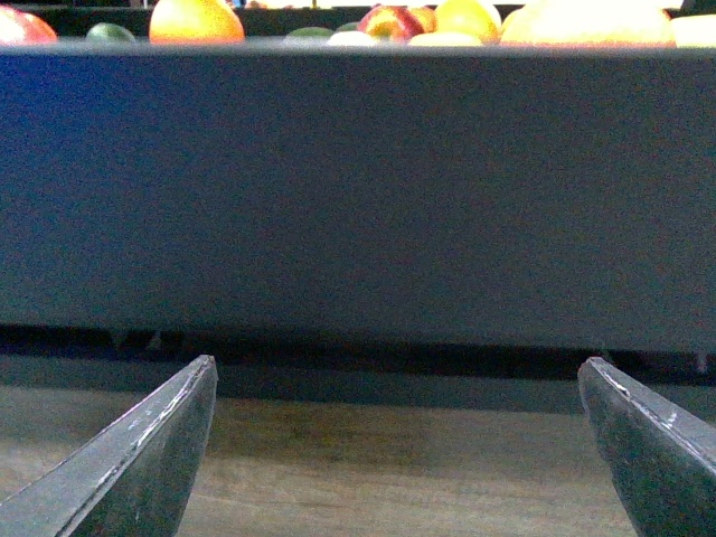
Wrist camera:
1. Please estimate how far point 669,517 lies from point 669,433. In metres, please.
0.015 m
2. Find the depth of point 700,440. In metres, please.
0.071 m
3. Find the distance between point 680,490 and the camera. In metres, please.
0.073 m
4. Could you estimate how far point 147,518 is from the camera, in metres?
0.074 m
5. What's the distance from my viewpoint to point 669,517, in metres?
0.076 m
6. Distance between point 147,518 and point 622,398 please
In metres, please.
0.089 m
